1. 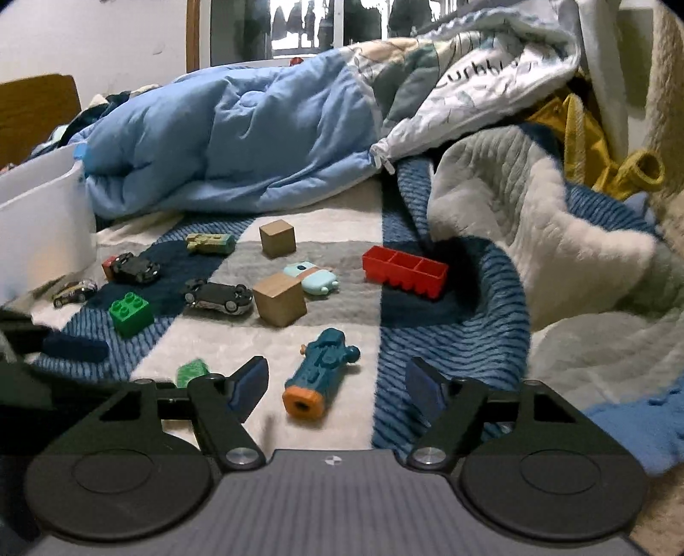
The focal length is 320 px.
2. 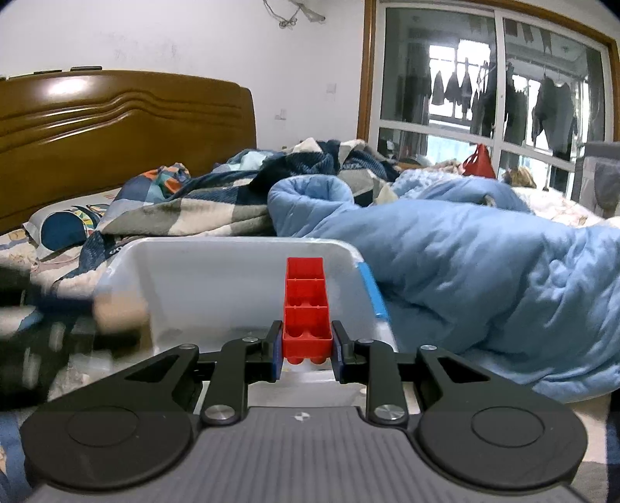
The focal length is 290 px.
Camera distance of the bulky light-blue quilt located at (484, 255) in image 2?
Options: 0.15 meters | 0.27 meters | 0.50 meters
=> 0.27 meters
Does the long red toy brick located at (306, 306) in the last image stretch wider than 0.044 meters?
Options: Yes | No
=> No
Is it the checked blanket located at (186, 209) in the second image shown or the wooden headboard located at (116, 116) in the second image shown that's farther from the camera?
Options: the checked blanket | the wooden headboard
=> the wooden headboard
